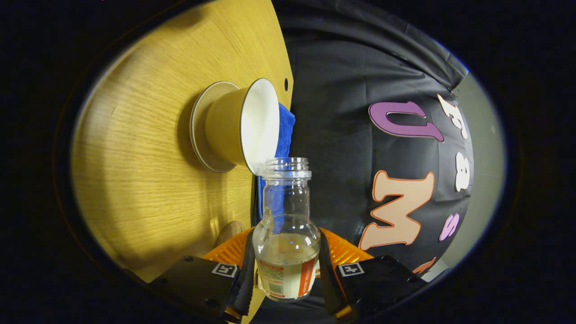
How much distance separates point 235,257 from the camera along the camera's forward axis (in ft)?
0.236

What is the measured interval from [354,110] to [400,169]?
310mm

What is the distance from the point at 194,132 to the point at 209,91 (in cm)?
3.8

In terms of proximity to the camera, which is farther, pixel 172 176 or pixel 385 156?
pixel 385 156

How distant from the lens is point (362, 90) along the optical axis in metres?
0.489

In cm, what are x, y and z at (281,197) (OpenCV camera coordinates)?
(-0.5, 2.5, 9.4)

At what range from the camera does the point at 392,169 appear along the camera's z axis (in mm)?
415

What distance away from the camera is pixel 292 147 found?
0.538 meters

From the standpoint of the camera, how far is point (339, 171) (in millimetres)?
470

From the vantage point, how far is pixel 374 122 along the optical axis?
0.453 m

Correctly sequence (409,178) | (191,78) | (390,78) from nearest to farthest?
1. (191,78)
2. (409,178)
3. (390,78)

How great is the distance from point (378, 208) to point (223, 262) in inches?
19.62

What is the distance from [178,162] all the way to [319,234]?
126mm

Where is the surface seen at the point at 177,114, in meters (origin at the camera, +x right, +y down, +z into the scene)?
(-0.074, -0.038, 0.067)

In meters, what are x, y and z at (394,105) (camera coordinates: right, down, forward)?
(0.460, -0.296, 0.444)

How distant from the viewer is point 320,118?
52.1cm

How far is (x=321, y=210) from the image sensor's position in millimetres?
465

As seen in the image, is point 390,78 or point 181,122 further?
point 390,78

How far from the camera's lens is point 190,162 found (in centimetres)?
9.1

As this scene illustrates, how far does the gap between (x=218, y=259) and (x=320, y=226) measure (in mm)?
458

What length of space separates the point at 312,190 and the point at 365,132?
30.9cm

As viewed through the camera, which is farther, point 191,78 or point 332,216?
point 332,216

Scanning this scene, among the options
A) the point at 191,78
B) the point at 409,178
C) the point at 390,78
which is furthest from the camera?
the point at 390,78
